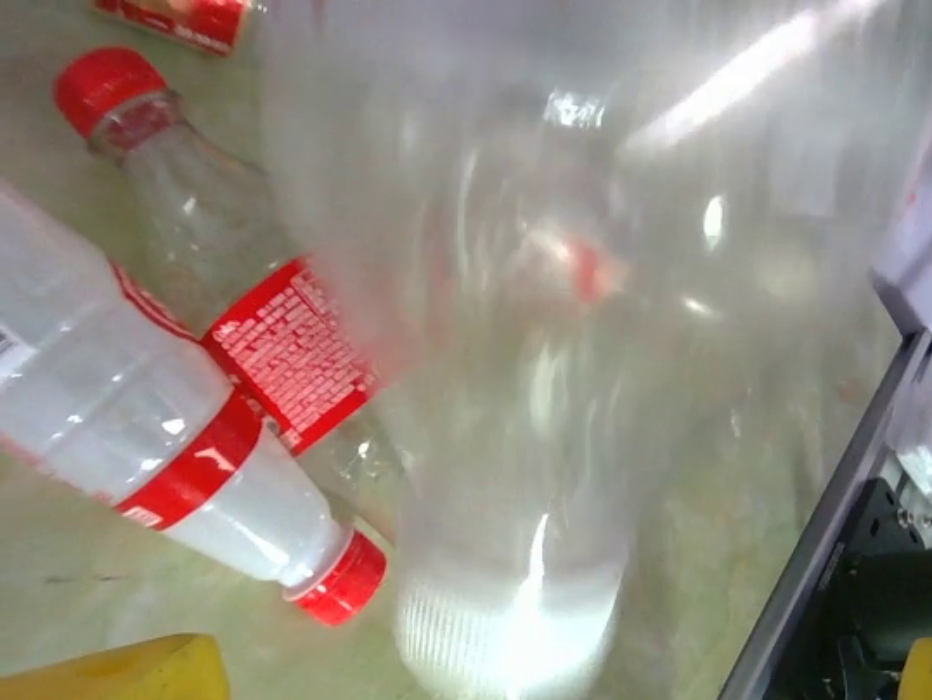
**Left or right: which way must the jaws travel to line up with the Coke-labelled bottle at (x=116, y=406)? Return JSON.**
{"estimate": "left"}

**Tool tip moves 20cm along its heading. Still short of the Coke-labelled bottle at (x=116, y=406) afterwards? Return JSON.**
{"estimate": false}

